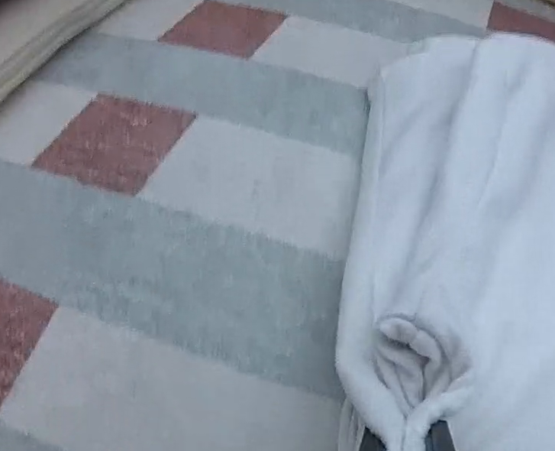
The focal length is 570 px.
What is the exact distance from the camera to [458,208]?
0.208 meters

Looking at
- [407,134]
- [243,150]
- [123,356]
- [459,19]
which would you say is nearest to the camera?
[123,356]

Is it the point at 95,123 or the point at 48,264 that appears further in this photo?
the point at 95,123

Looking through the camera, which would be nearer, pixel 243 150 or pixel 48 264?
pixel 48 264

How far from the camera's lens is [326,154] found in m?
0.293

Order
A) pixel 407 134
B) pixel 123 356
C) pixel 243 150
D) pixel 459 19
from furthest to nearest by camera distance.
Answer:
1. pixel 459 19
2. pixel 243 150
3. pixel 407 134
4. pixel 123 356

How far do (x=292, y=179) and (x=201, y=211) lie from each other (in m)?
0.048

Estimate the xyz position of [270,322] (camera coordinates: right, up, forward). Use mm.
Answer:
(-3, -38, 224)

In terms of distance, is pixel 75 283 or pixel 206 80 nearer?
pixel 75 283

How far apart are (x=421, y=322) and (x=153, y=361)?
0.345 feet

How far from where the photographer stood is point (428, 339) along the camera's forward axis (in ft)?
0.530

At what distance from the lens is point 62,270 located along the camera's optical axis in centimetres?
24.2

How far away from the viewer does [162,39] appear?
1.223 ft

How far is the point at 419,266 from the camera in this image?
0.191 meters

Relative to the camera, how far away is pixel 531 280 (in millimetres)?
188

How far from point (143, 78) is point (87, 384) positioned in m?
0.200

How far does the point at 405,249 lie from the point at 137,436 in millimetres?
119

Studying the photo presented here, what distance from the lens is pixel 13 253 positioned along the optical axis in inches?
9.78

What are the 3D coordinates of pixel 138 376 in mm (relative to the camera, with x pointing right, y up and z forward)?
(-55, -55, 208)

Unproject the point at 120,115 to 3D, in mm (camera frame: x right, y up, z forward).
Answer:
(-91, 64, 314)

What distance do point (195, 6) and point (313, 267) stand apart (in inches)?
10.16

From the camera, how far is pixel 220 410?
19.9 centimetres

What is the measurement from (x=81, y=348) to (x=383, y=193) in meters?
0.137
